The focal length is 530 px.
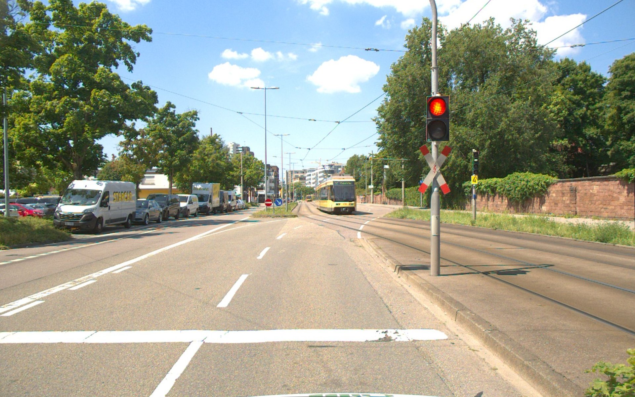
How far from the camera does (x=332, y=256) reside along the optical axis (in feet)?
44.3

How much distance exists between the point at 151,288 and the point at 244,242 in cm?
900

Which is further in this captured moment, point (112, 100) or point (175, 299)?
point (112, 100)

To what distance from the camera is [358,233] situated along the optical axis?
21.0 meters

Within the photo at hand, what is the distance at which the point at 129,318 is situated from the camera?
264 inches

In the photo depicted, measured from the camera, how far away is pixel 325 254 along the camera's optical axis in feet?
45.4

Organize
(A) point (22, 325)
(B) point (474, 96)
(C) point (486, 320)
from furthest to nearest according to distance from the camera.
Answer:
(B) point (474, 96) > (A) point (22, 325) > (C) point (486, 320)

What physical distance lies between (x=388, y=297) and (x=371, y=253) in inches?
239

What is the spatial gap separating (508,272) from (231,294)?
4.98 m

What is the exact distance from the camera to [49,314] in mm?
6980

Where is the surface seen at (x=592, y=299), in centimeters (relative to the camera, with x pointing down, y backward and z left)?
(132, -714, -361)

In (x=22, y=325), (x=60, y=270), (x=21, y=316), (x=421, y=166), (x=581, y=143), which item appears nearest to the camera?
(x=22, y=325)

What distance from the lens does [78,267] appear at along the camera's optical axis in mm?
11966

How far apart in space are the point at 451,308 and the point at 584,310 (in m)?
1.57

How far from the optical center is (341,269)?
11.2 metres

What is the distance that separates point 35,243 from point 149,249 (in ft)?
22.4

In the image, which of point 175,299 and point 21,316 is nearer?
point 21,316

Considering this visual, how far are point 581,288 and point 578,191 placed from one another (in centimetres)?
2287

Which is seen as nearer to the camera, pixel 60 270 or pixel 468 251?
pixel 60 270

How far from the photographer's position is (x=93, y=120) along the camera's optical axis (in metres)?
28.8

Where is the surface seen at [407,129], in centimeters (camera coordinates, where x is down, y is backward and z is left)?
(-652, -5518, -875)

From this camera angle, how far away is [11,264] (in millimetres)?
13052

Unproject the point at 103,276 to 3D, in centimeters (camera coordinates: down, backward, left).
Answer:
(150, -1036, 425)
